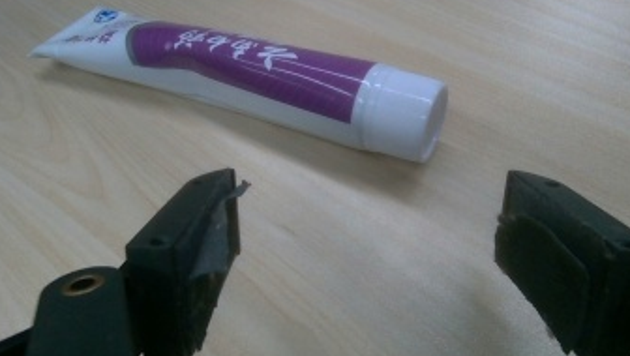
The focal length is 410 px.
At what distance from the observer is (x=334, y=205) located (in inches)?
5.74

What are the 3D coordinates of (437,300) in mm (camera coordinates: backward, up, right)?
(-124, -37, 38)

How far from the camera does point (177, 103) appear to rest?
0.605 ft

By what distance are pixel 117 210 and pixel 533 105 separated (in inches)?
6.53

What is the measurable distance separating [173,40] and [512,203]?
134mm

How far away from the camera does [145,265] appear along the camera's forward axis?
65mm

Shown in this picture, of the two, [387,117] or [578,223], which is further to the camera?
[387,117]

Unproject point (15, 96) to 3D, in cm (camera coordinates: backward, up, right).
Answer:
(-20.7, 4.1, -14.9)

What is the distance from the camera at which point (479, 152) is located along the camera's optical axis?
147mm

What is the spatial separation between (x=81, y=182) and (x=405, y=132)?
134mm

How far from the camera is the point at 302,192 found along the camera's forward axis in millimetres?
151

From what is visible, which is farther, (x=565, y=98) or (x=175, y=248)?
(x=565, y=98)

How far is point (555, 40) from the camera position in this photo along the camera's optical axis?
0.166 metres

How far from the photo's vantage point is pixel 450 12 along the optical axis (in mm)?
184

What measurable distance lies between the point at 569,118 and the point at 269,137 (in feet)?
0.377

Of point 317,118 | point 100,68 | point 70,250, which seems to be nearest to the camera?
point 317,118

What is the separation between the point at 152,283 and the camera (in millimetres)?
66

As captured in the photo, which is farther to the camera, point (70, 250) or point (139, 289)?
point (70, 250)

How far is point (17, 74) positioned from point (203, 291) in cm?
20.8

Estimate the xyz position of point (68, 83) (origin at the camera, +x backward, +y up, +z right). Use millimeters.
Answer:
(-205, 47, -122)

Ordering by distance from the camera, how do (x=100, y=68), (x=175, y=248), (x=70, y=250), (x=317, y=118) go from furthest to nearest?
(x=100, y=68), (x=70, y=250), (x=317, y=118), (x=175, y=248)

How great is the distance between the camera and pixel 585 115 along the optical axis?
0.147 metres

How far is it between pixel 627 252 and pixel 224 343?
11.0cm
